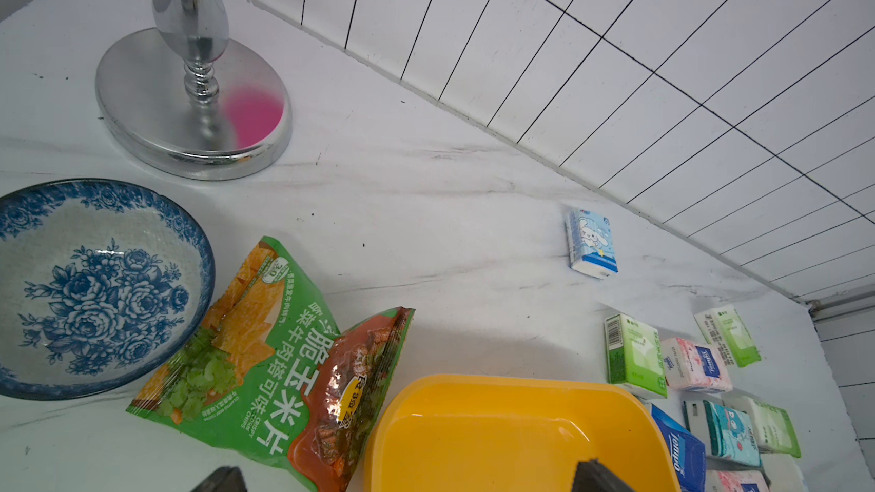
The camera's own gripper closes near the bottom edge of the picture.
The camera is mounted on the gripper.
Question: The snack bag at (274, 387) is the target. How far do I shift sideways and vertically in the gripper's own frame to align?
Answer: 7.3 cm to the left, 5.4 cm down

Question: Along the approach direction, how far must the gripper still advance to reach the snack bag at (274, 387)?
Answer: Approximately 9.2 cm

